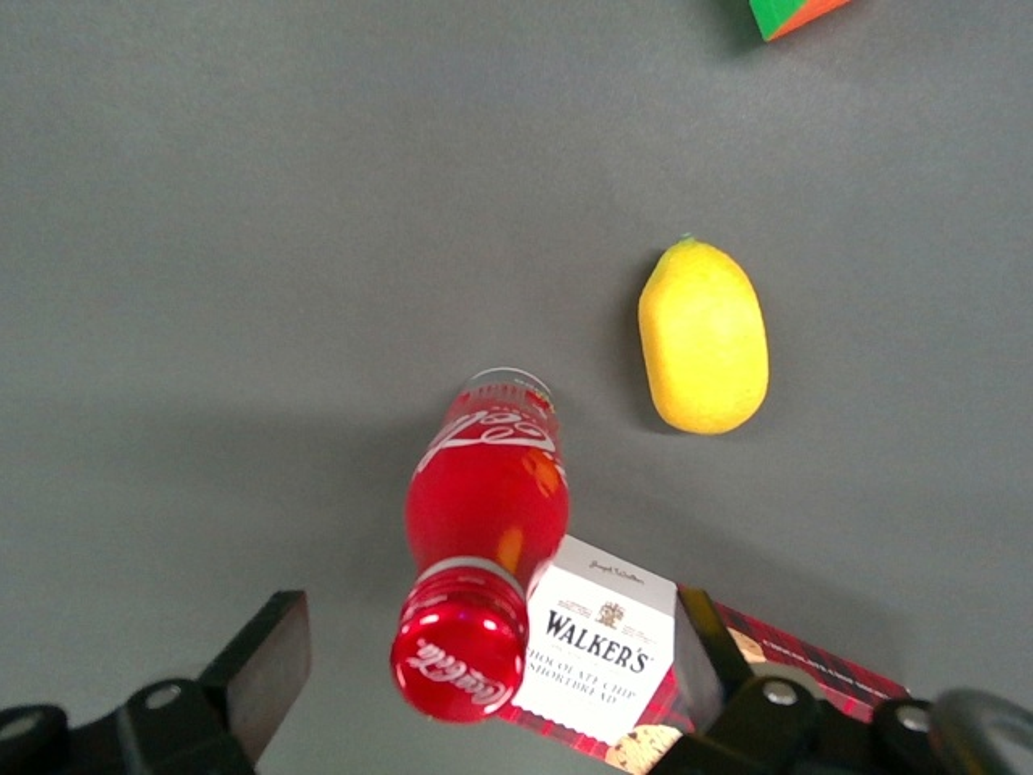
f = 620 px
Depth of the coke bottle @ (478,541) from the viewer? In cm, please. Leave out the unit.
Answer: 15.3
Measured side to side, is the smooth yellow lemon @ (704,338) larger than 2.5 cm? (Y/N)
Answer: Y
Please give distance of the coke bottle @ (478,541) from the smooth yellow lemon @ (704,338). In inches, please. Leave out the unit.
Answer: 5.4
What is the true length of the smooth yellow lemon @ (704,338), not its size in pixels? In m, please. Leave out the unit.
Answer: 0.085
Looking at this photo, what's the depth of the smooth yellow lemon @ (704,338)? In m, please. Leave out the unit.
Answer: 0.247
